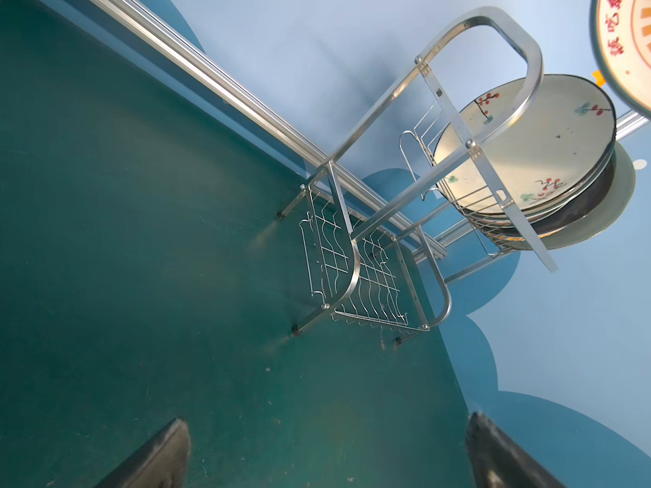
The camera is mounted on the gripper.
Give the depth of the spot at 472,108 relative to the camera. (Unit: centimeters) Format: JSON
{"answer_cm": 43}
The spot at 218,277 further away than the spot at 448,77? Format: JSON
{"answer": false}
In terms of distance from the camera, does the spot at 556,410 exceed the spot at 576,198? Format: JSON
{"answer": true}
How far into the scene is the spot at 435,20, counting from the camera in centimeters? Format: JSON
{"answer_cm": 50}
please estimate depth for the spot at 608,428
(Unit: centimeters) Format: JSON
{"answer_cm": 55}
